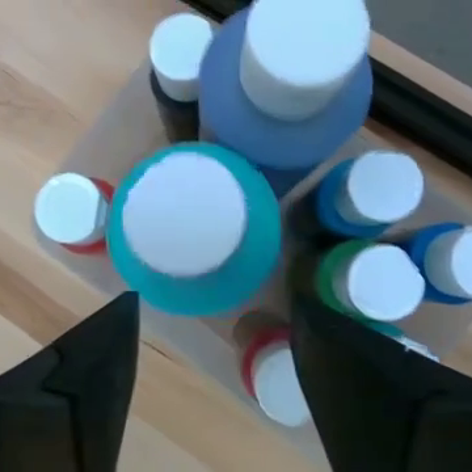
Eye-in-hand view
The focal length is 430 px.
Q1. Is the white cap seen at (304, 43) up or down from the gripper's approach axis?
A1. up

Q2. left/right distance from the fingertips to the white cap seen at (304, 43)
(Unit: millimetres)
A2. 18 right

